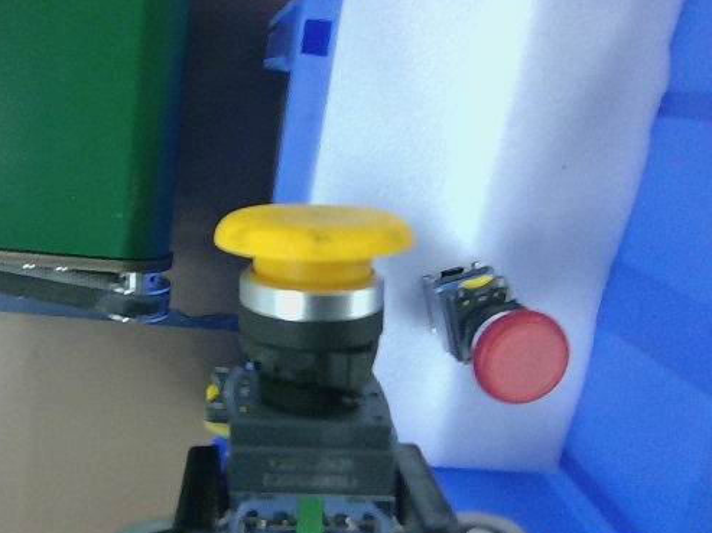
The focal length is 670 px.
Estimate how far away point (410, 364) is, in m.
0.339
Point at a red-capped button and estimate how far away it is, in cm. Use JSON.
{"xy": [520, 354], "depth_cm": 25.7}
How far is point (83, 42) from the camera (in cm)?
25.9
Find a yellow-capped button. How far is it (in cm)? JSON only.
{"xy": [302, 246], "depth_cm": 13.4}
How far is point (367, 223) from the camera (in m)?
0.143
